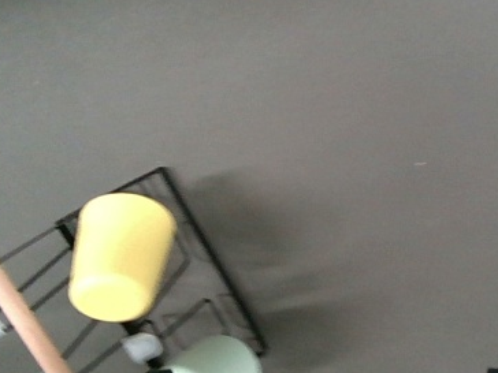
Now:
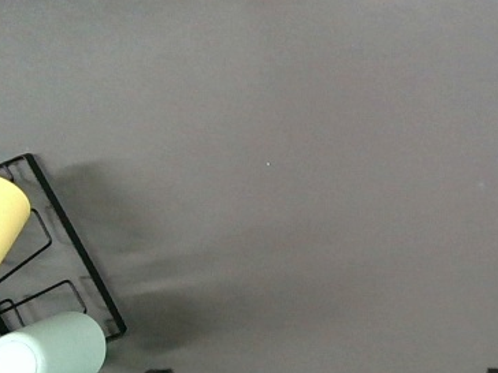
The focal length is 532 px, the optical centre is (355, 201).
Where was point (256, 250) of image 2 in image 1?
[406, 259]
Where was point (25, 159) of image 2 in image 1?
[159, 173]
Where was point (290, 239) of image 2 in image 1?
[445, 246]
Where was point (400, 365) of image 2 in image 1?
out of view
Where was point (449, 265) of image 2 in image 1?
out of view
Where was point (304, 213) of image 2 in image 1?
[460, 217]
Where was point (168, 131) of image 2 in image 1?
[309, 134]
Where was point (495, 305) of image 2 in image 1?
out of view
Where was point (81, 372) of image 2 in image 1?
out of view
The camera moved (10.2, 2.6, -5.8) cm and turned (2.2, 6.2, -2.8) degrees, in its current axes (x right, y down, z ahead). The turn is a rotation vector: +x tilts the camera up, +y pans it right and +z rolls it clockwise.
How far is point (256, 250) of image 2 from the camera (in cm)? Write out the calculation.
Match in image 1: (406, 259)
Lens distortion: small
With the camera's turn undone = (406, 259) rotated by (-2.2, -6.2, 2.8) degrees = (345, 281)
Disparity in x = 345 - 256 = 89 px
Pixels from centre = 345 - 355 = -10 px
Depth = (focal length * move right - pixels from centre * move ahead) / disparity = (532 * 10.2 - (-10) * (-5.8)) / 89 = (5426.4 - 58) / 89 = 5368.4 / 89 = 60.3 cm
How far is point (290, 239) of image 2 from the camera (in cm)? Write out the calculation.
Match in image 1: (445, 246)
Lens distortion: small
With the camera's turn undone = (445, 246) rotated by (-2.2, -6.2, 2.8) degrees = (384, 269)
Disparity in x = 384 - 290 = 94 px
Pixels from centre = 384 - 355 = 29 px
Depth = (focal length * move right - pixels from centre * move ahead) / disparity = (532 * 10.2 - 29 * (-5.8)) / 94 = (5426.4 - (-168.2)) / 94 = 5594.6 / 94 = 59.5 cm
